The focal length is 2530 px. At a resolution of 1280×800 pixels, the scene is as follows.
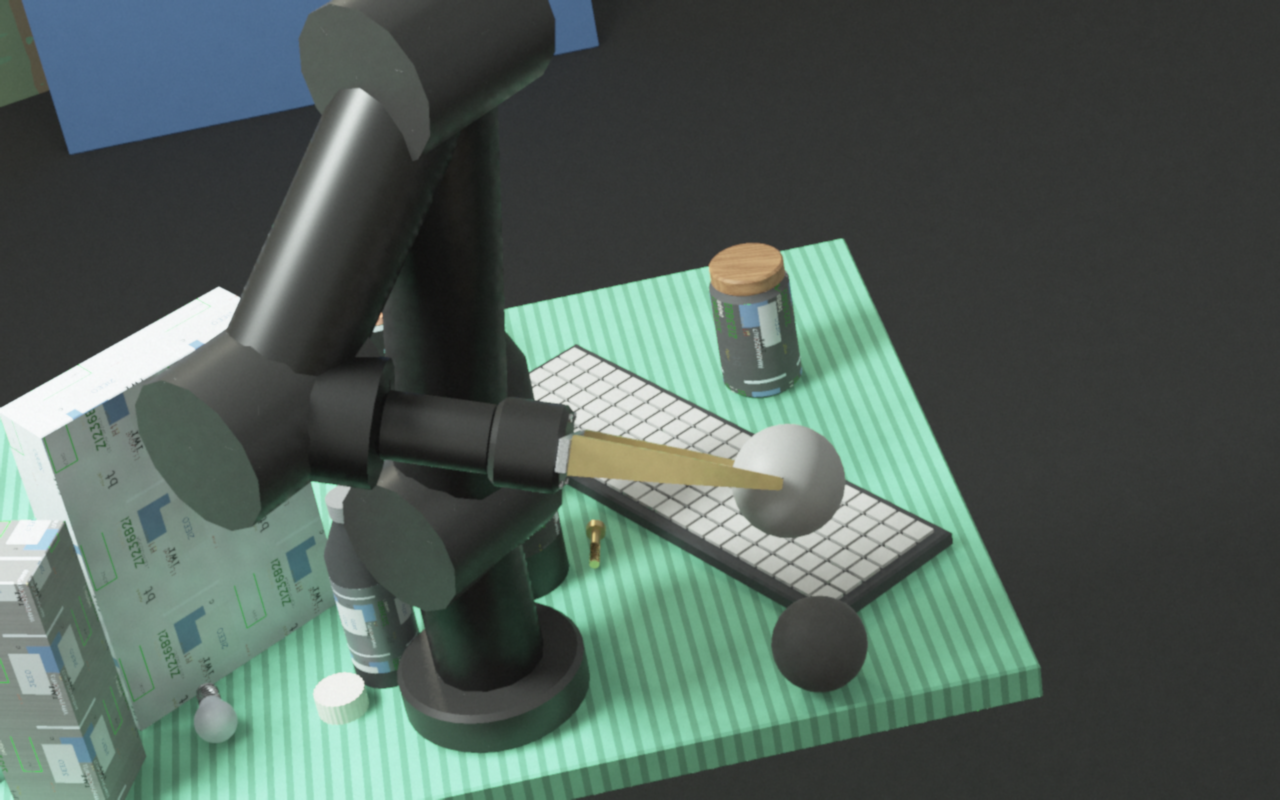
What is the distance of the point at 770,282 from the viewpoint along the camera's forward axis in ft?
6.602

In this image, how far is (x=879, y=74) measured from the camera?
4.021 meters

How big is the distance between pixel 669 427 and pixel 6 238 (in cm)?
224.3

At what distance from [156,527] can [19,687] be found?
15.4 centimetres

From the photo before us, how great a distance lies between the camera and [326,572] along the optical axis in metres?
1.909

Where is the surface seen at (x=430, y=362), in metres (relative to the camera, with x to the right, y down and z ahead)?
(-0.131, -0.023, 1.586)

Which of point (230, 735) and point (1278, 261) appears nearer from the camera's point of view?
point (230, 735)

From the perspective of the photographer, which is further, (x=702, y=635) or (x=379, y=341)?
(x=379, y=341)

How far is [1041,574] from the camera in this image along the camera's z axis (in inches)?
115.24

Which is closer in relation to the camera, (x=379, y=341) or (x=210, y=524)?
(x=210, y=524)

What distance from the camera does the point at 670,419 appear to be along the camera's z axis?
2035 millimetres

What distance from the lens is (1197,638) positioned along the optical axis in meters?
2.795

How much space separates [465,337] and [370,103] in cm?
19.1

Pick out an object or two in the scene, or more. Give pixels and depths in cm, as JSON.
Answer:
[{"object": "ball", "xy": [819, 644], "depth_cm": 171.7}, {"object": "bolt", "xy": [595, 538], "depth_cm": 192.7}]

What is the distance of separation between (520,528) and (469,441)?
0.792 ft

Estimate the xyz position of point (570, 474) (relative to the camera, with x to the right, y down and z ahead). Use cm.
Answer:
(-3.9, 4.2, 143.6)

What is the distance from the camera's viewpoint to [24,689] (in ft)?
5.564

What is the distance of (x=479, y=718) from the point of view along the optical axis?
5.706 feet
